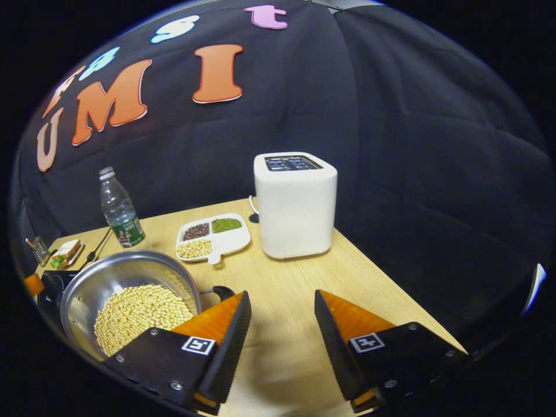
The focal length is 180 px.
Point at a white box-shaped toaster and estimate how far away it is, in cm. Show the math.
Pixel: (295, 202)
Edges: (257, 207), (336, 201)
Apparent size = sqrt((336 - 257)^2 + (207 - 201)^2) = 79 px
Actual size: about 11.6 cm
Depth = focal length * actual size / apparent size = 180 * 11.6 / 79 = 26.4 cm
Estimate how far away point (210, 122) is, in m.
0.524
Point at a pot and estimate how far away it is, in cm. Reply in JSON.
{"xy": [128, 278], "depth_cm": 22.0}
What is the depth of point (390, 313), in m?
0.179
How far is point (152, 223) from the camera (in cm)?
45.9
